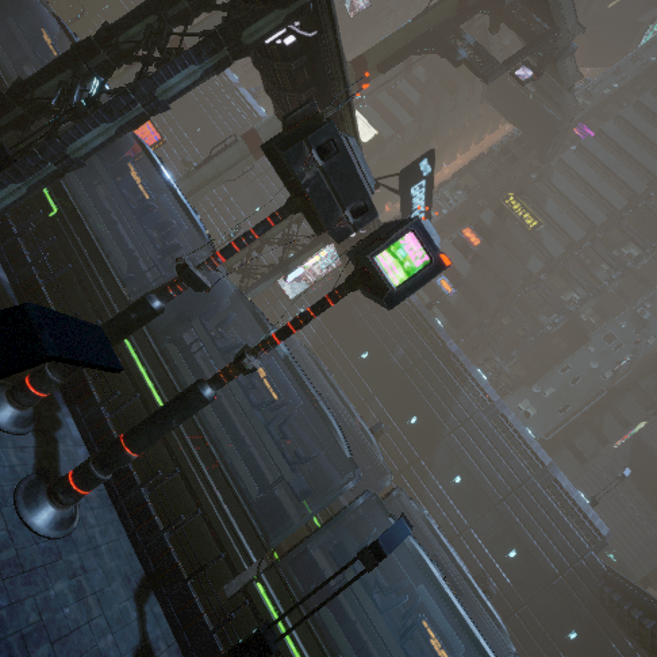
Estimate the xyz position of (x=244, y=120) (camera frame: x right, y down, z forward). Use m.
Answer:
(-8.64, -21.70, 44.85)

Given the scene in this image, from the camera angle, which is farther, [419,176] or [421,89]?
[421,89]

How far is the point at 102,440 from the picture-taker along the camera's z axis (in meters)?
11.6

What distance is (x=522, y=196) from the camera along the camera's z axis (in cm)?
4726

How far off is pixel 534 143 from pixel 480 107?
60.6 ft

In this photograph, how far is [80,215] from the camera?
15130 mm

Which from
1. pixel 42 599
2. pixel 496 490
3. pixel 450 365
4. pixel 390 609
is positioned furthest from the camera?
pixel 450 365

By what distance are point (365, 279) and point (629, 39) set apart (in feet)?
259

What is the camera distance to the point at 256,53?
14251 mm

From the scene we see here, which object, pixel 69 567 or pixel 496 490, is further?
pixel 496 490

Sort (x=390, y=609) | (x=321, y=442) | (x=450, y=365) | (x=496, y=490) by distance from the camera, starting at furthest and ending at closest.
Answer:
(x=450, y=365) → (x=496, y=490) → (x=321, y=442) → (x=390, y=609)

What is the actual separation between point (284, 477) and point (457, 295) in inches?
1469

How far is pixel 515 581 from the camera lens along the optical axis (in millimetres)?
30952

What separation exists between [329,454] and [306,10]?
16.4m

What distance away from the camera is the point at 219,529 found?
11.9 m

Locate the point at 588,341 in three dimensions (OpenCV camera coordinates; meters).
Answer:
(28.51, 1.35, 45.13)

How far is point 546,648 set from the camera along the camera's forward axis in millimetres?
29542

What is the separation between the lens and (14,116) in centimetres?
1366

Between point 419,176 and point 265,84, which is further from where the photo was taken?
point 419,176

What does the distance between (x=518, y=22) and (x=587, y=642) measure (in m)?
44.7

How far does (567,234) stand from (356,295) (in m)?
26.0

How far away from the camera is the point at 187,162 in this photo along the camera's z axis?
133ft

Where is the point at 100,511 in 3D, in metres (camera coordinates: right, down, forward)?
(-5.15, 4.15, 10.60)
